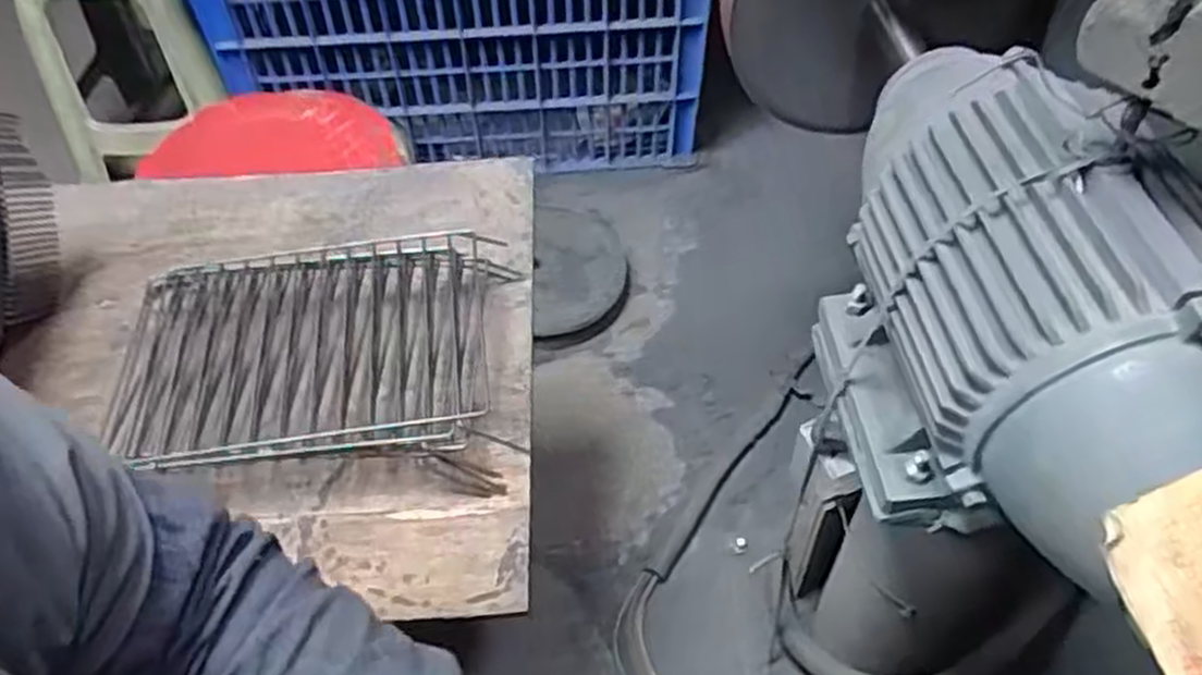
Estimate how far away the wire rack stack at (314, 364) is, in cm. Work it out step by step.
Edge pixels: (104, 439), (525, 276)
True span ≈ 34.6 cm
Span in pixels = √((525 - 104)² + (439 - 276)²) = 451 px
Focal length ≈ 870 px
Distance from the camera = focal length × true span / span in pixels = 870 × 34.6 / 451 = 66.7 cm
